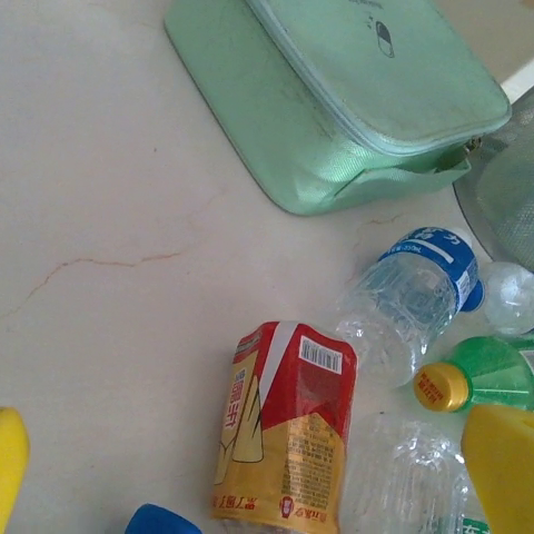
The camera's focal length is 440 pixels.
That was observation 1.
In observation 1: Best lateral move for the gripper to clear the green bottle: left.
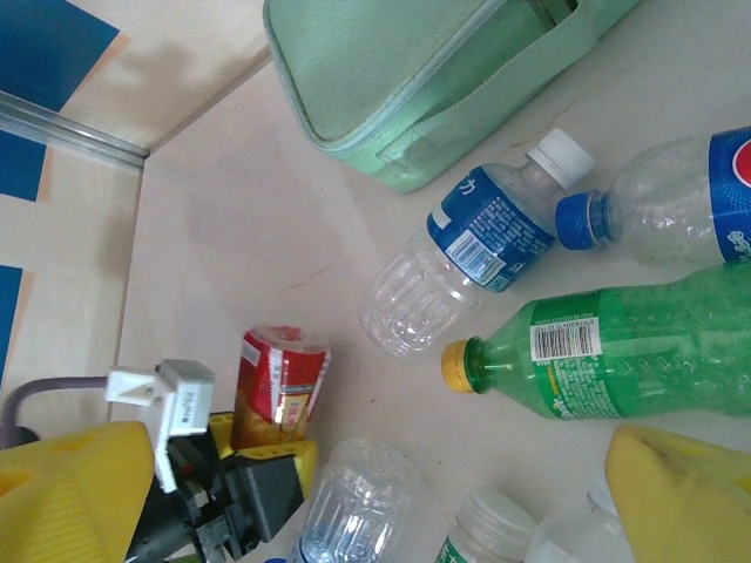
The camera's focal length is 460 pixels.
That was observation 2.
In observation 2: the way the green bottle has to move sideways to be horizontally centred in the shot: left.
